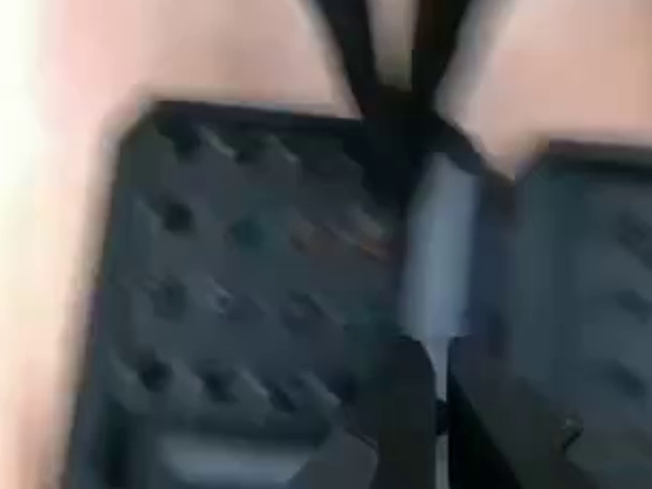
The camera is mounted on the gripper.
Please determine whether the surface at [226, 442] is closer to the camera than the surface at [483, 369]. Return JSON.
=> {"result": false}
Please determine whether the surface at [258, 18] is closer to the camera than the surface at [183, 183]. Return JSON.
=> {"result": false}
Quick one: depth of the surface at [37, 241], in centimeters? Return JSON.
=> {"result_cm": 18.5}
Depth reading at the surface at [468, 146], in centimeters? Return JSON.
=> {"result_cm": 16.7}
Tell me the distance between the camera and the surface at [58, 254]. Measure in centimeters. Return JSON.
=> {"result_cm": 18.3}
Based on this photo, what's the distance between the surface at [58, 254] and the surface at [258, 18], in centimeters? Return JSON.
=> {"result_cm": 8.2}
